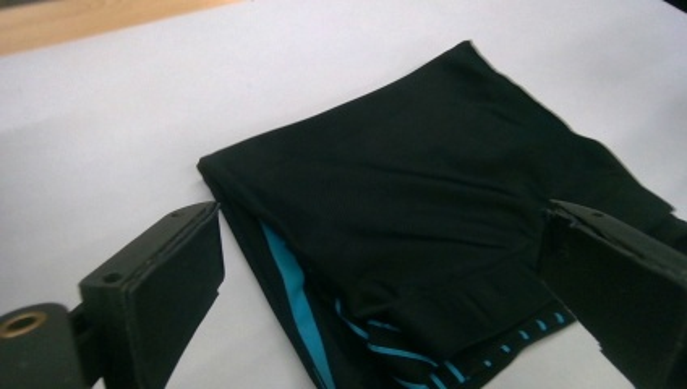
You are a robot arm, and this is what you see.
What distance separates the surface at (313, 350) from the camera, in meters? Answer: 0.139 meters from the camera.
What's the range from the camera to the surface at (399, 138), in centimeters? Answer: That's 20.3 centimeters.
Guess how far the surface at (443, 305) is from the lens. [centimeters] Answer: Its depth is about 13.6 centimeters.
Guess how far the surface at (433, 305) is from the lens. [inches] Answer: Maybe 5.3 inches.
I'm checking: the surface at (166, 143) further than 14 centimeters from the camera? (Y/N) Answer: Y
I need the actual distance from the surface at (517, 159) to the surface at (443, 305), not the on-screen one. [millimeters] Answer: Roughly 99 millimeters.
